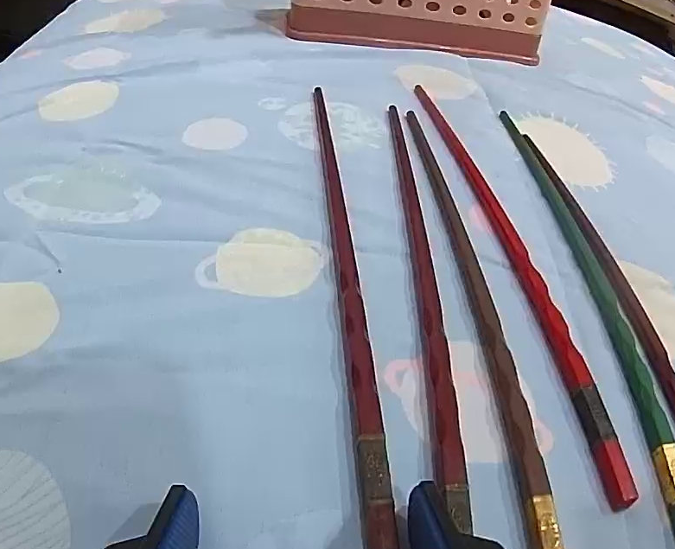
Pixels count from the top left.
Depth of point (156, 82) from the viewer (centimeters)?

27.3

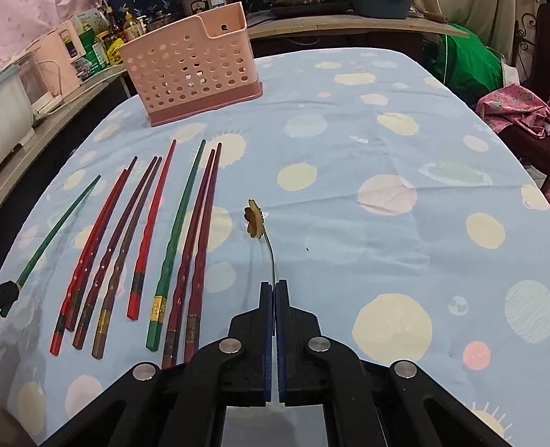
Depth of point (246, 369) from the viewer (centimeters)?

7.1

